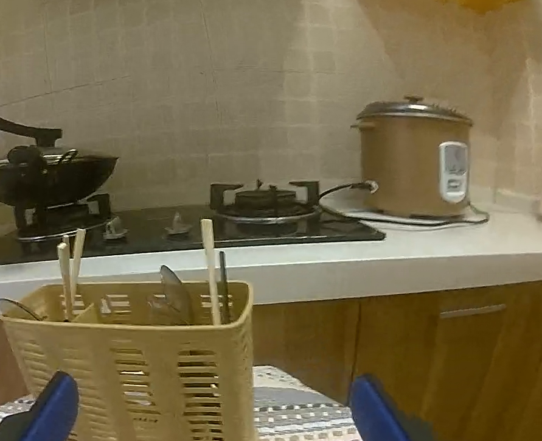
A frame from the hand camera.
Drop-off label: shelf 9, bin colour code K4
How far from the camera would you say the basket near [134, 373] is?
Approx. 21.7 centimetres
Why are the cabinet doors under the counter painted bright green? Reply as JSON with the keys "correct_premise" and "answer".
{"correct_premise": false, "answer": "The cabinet doors aren't bright green; they are a brown wood colour."}
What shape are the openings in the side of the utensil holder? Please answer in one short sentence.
They are narrow horizontal slots.
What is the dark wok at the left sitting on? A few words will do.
The left stove burner
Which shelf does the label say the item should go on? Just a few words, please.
Shelf 9
